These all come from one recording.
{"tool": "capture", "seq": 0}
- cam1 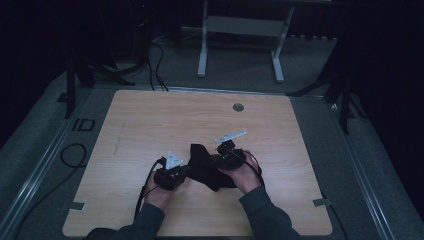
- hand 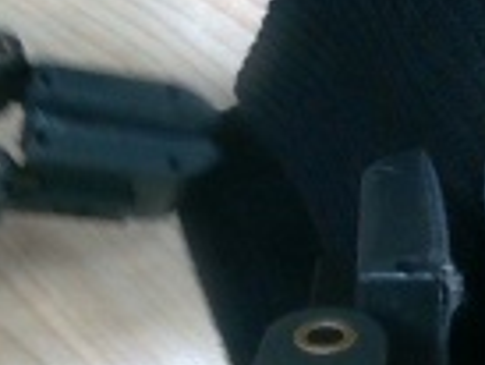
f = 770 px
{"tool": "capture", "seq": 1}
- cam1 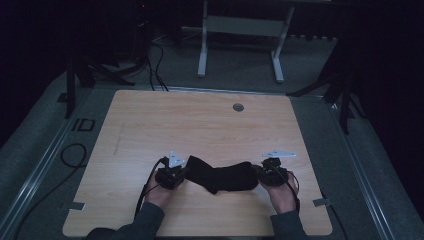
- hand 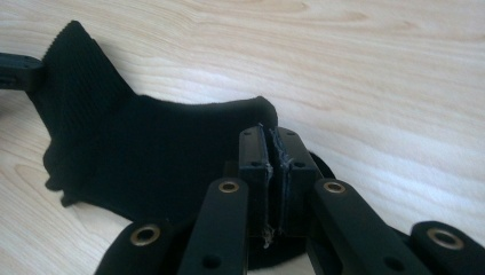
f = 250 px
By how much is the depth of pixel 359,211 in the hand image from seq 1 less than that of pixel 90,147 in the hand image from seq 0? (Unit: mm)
109 mm
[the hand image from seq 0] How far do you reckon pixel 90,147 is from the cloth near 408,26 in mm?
about 86 mm
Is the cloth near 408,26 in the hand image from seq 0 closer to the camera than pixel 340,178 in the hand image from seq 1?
yes
